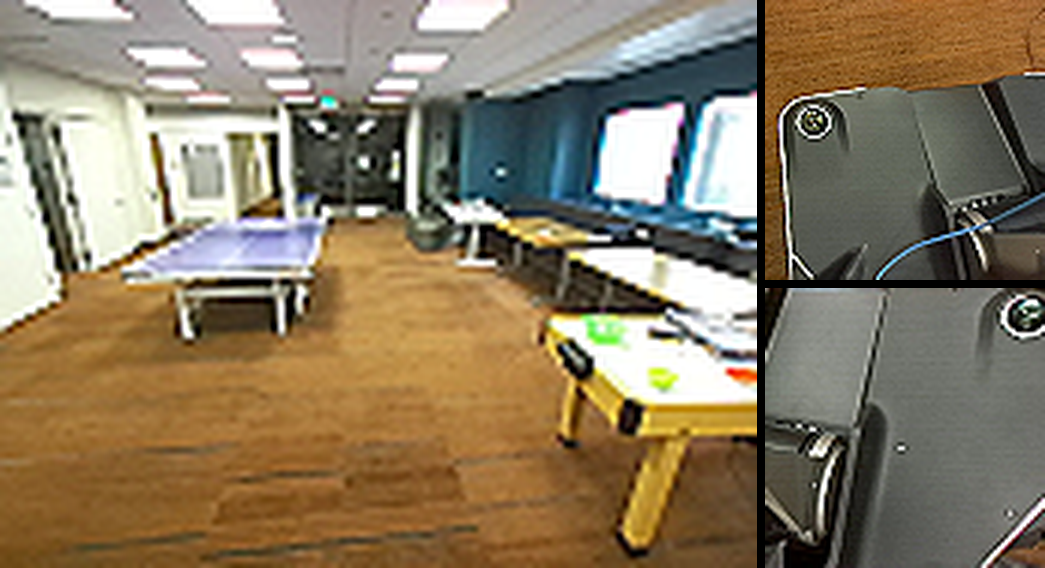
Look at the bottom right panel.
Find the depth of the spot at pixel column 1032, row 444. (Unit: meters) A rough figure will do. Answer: About 0.42m from the camera.
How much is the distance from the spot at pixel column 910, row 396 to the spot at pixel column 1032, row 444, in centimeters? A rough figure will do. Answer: ~15cm
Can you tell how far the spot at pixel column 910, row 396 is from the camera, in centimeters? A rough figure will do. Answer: It's 43cm away.
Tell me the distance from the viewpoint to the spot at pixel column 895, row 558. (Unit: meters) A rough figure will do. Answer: 0.39m.
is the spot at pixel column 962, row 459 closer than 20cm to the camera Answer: No
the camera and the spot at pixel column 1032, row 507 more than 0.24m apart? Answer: Yes
